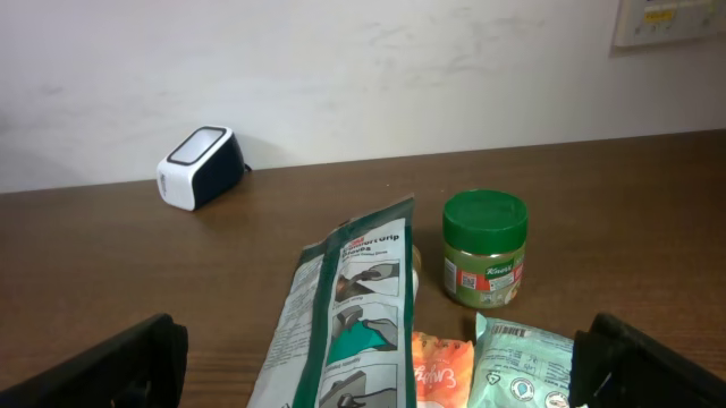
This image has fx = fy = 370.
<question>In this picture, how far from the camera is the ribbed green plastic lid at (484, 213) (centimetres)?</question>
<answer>28.7 centimetres</answer>
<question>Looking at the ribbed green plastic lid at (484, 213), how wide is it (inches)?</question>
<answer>2.4 inches</answer>
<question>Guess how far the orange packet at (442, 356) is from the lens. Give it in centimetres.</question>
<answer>24.3 centimetres</answer>
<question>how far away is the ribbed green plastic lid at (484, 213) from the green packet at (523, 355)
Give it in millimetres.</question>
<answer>105 millimetres</answer>
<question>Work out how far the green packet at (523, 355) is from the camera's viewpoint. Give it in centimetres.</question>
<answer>23.1 centimetres</answer>
